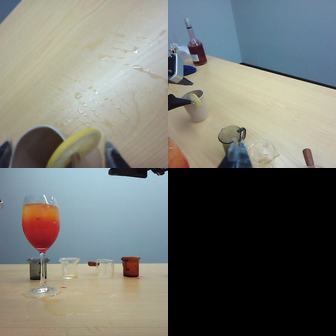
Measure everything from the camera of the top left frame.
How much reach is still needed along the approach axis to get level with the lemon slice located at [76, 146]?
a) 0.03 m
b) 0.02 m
b
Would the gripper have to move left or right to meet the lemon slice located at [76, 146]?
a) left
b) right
b
